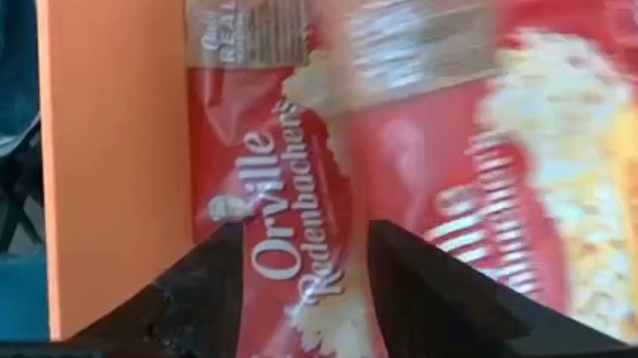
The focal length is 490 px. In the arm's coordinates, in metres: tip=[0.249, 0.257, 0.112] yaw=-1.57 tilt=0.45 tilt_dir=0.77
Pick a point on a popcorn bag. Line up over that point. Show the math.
Popcorn bag: at (502, 47)
Spot straight below the gripper: (342, 204)
Gap right in the image ≈ 0.046 m
Gap up in the image ≈ 0.047 m
Image right, in the arm's axes = (cos(yaw), sin(yaw)) = (cos(-1.57), sin(-1.57)) = (0.001, -1.000)
Image up, in the arm's axes = (-sin(yaw), cos(yaw)) = (1.000, 0.001)
Move = gap right · image right + gap up · image up = 0.046 · (0.001, -1.000) + 0.047 · (1.000, 0.001) = (0.047, -0.046) m
New position = tip + move = (0.249, 0.257) + (0.047, -0.046) = (0.296, 0.211) m
Distance to move = √(0.047² + (-0.046)²) = 0.066 m
Lined up to begin with (within 0.02 m)? 0.066 ≥ 0.02, so no
